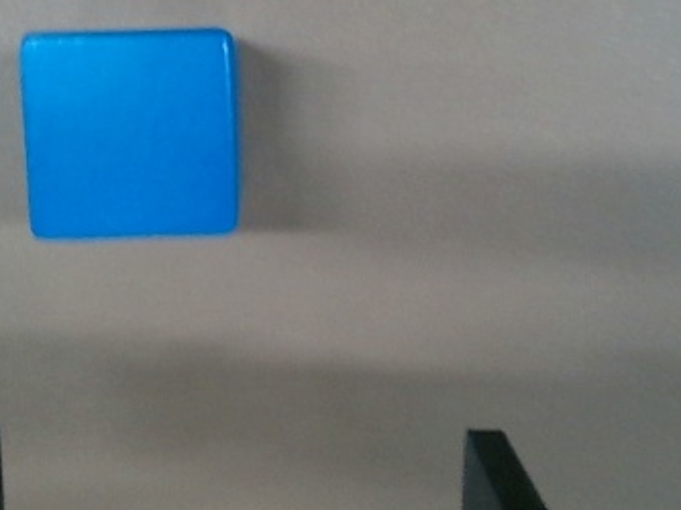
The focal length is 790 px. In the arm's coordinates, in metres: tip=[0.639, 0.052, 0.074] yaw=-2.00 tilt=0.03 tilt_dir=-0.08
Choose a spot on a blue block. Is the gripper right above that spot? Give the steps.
Blue block: pixel (131, 109)
Going straight down, the gripper lands at: (257, 334)
Error right in the picture ≈ -0.026 m
Error up in the picture ≈ 0.071 m
Picture right, in the arm's axes = (cos(yaw), sin(yaw)) = (cos(-2.00), sin(-2.00)) = (-0.416, -0.909)
Picture up, in the arm's axes = (-sin(yaw), cos(yaw)) = (0.909, -0.416)
Move = error right × picture right + error up × picture up = -0.026 × (-0.416, -0.909) + 0.071 × (0.909, -0.416) = (0.075, -0.006) m
Target = tip + move = (0.639, 0.052) + (0.075, -0.006) = (0.714, 0.046) m
Distance to move = √(0.075² + (-0.006)²) = 0.075 m
Lined up (within 0.02 m)? 0.075 ≥ 0.02, so no
